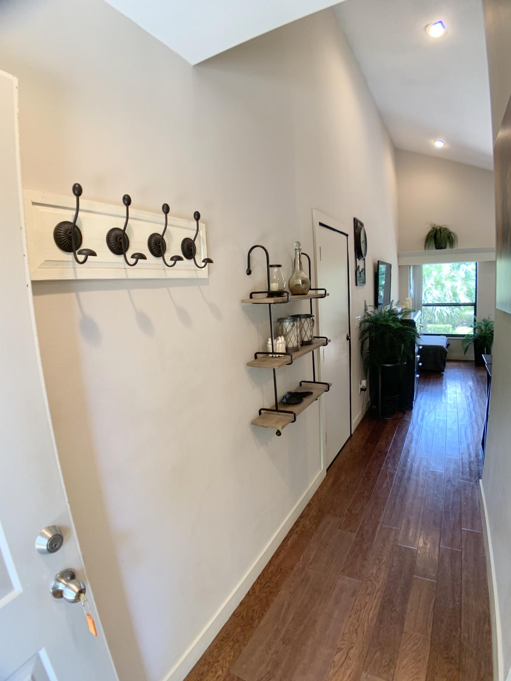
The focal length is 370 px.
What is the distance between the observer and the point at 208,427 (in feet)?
4.96

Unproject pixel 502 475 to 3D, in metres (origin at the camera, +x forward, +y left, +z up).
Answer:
(1.73, -1.17, -0.64)

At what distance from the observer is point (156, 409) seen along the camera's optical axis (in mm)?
1264

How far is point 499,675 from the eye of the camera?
1.29 meters

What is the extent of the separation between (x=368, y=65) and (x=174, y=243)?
3935 mm

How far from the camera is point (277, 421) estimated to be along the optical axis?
1.81 meters

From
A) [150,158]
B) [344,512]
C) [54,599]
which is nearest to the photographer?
[54,599]

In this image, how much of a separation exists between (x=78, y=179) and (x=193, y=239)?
0.46m

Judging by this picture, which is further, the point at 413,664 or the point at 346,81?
the point at 346,81

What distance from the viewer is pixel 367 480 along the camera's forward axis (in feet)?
9.13

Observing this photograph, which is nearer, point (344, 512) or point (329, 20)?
point (344, 512)

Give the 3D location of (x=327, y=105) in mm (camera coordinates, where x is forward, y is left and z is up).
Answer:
(2848, -557, 1828)

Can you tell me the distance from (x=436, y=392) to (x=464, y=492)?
2488mm

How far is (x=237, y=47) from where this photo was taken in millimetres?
1694

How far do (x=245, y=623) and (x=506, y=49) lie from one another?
276cm

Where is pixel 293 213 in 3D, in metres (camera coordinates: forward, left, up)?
(2.22, -0.23, 0.77)

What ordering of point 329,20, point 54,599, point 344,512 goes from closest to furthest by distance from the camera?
point 54,599
point 344,512
point 329,20

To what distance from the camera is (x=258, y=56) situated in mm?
1873

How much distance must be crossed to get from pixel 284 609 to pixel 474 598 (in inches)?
35.0

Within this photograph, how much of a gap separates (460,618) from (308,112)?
2.96 meters

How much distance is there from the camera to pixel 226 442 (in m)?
1.63

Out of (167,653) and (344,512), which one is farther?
(344,512)

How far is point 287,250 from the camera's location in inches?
85.4
